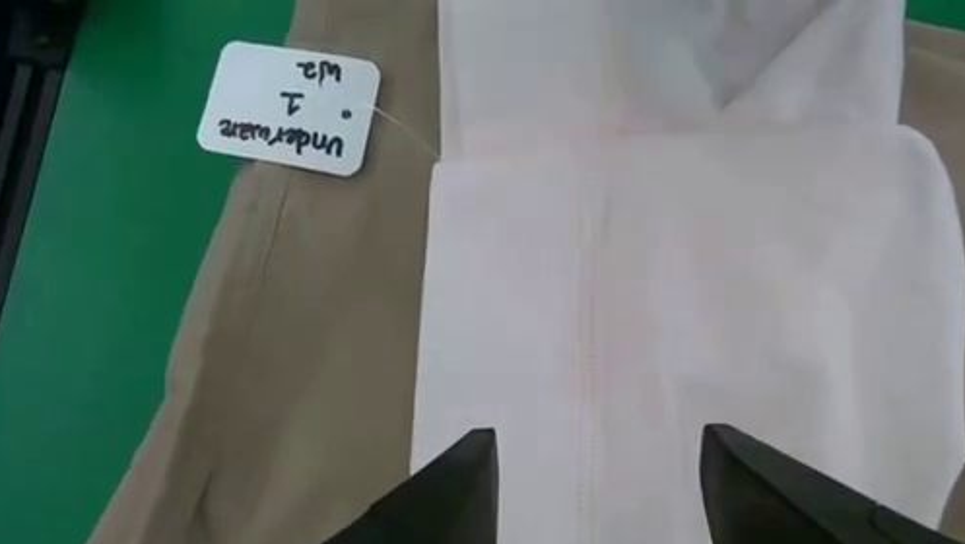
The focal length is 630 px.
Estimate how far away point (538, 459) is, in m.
0.16
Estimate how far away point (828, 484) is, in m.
0.08
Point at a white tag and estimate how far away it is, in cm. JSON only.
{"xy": [290, 107], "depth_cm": 18.6}
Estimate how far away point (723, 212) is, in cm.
16.7
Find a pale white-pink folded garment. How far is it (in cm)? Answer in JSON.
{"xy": [694, 370], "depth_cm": 16.2}
